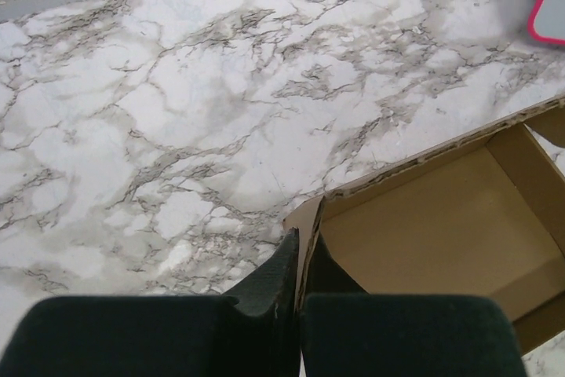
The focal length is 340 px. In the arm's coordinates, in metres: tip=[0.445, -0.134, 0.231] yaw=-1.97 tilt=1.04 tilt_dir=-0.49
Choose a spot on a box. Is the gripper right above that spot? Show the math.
Box: at (468, 221)
Spot straight below the gripper: (284, 243)
Offset right in the image ≈ 0.197 m
Offset up in the image ≈ 0.022 m
Image right, in the arm's axes = (cos(yaw), sin(yaw)) = (cos(-1.97), sin(-1.97)) = (-0.389, -0.921)
Image up, in the arm's axes = (-sin(yaw), cos(yaw)) = (0.921, -0.389)
Move = offset right × image right + offset up × image up = 0.197 × (-0.389, -0.921) + 0.022 × (0.921, -0.389) = (-0.056, -0.190) m
Target = tip + move = (0.445, -0.134) + (-0.056, -0.190) = (0.389, -0.324) m
Length of the move = √((-0.056)² + (-0.190)²) = 0.198 m
Lined up (within 0.02 m)? 0.198 ≥ 0.02, so no
